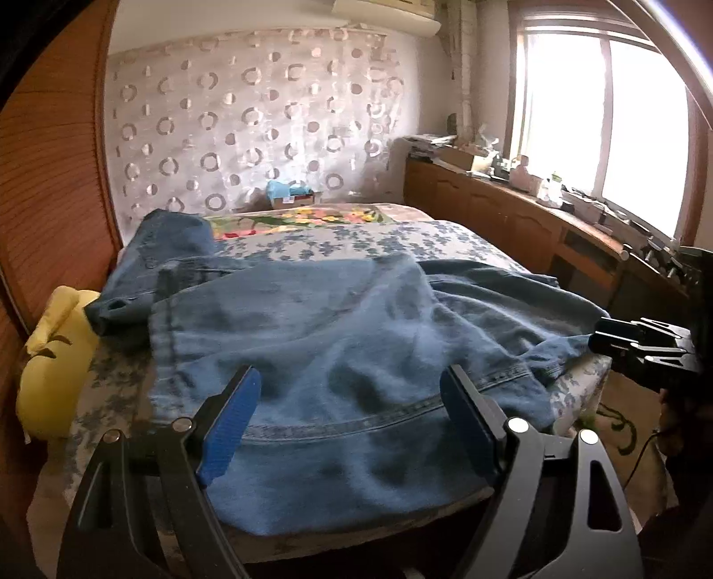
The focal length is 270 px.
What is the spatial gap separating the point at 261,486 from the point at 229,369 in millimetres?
78

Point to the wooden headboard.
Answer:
[49,178]

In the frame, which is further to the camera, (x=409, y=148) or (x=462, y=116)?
(x=409, y=148)

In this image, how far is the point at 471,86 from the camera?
5.106 feet

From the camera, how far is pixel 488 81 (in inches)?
56.30

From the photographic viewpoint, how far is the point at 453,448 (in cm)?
15.7

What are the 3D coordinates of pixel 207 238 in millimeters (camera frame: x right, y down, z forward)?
(-224, -96, 384)

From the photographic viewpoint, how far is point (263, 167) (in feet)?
5.96

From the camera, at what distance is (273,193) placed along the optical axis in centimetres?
187.2

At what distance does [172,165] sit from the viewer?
1.52m

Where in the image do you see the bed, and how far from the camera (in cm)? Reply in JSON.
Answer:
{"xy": [401, 236], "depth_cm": 51.1}

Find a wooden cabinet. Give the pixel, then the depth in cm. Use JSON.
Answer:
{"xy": [513, 214], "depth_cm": 133.3}

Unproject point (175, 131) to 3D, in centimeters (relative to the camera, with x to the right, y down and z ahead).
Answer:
(-123.2, -118.1, 138.6)

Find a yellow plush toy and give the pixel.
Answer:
[54,356]

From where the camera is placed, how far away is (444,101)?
1888 millimetres

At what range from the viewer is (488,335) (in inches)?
11.02

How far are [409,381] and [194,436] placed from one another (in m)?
0.17

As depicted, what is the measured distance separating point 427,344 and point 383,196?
2.20m

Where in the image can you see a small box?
[303, 200]

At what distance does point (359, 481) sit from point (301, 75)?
7.289 ft

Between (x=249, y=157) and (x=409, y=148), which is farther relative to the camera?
(x=409, y=148)

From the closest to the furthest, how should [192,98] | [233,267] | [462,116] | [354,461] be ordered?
[354,461]
[233,267]
[192,98]
[462,116]
